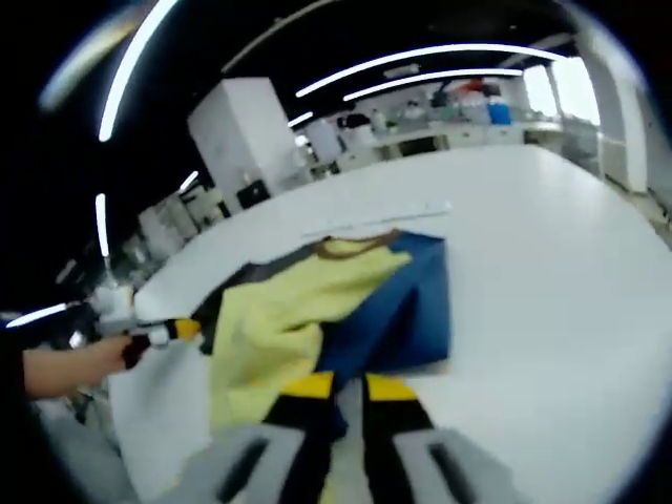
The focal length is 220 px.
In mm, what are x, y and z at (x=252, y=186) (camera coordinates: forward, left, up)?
(2378, 1121, 1062)

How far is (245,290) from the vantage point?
30.6cm

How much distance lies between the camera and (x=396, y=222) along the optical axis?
35.5cm

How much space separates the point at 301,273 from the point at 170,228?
20.035ft

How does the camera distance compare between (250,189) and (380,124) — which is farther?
(380,124)

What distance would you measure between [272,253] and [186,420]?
356 mm

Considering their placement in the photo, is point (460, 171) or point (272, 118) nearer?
point (460, 171)

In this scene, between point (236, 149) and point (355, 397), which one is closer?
point (355, 397)

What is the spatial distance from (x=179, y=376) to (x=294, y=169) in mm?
2668

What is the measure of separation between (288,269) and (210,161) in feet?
10.67

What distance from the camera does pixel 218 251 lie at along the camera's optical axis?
703 millimetres

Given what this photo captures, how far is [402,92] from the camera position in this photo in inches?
176.01

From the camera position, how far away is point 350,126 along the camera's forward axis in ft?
11.39

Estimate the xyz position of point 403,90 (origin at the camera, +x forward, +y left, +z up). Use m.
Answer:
(4.444, -1.657, 5.122)

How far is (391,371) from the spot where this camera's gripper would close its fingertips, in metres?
0.04

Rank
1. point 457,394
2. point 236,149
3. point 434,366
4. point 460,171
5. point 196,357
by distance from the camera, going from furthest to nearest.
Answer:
point 236,149 → point 460,171 → point 196,357 → point 434,366 → point 457,394

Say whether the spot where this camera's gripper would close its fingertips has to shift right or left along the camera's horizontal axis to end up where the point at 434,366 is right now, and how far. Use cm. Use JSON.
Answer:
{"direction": "right", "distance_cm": 5.4}

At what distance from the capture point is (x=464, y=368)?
0.424 ft

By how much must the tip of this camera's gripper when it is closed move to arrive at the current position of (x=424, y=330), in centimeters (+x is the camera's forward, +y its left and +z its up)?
(2.5, -4.8, 1.3)

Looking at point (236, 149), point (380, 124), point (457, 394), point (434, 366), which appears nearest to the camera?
point (457, 394)

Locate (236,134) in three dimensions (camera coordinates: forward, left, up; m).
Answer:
(2.147, 1.364, 1.756)

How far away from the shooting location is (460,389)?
119mm

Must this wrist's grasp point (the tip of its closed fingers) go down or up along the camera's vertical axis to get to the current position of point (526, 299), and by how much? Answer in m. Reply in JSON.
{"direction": "up", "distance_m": 0.032}

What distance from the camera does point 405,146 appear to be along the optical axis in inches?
103.01

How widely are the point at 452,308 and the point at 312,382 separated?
138 mm

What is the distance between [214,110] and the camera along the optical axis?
1951 mm

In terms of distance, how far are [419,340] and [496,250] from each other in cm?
15.2
